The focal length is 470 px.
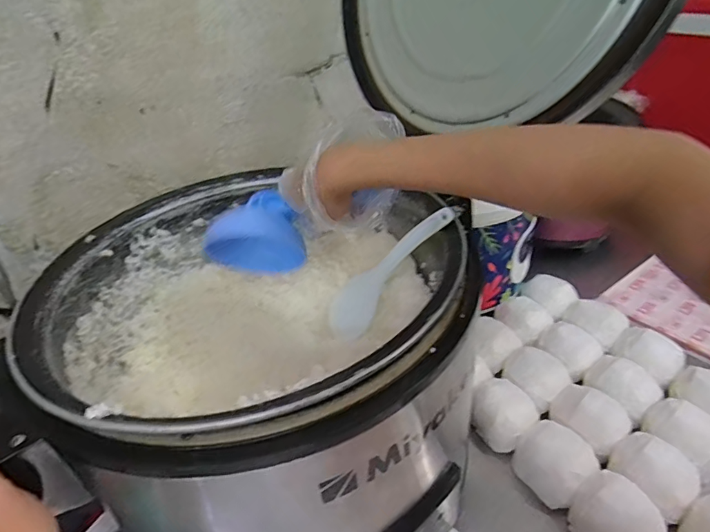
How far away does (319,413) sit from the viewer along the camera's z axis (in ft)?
0.928

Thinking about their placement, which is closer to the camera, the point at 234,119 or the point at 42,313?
the point at 42,313

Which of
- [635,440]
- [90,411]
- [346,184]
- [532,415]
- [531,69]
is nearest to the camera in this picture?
[90,411]

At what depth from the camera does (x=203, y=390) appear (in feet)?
1.618

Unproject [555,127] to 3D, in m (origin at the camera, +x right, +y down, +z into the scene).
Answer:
(0.129, -0.089, 0.293)

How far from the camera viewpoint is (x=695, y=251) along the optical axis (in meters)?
0.232

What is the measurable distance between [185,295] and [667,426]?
0.564 meters

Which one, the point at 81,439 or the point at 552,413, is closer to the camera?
the point at 81,439

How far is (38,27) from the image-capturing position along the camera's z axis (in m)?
0.446

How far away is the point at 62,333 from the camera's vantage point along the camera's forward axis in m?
0.394

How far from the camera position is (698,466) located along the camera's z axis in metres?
0.471

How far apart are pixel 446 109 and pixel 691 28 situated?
2.487 ft

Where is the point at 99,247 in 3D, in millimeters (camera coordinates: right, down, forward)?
(-236, -17, 456)

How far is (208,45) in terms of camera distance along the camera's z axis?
1.780 feet

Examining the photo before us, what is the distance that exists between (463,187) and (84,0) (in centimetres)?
40.6

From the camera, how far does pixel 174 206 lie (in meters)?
0.520

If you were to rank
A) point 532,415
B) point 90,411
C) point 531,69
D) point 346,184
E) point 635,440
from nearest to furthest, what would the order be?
point 90,411
point 346,184
point 531,69
point 635,440
point 532,415

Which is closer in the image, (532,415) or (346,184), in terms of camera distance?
(346,184)

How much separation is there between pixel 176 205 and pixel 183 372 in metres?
0.177

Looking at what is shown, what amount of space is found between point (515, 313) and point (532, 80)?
37.0 cm

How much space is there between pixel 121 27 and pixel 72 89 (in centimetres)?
7.8

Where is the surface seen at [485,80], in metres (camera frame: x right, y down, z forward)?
(0.130, -0.183, 0.456)

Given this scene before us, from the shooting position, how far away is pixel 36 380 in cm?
31.4
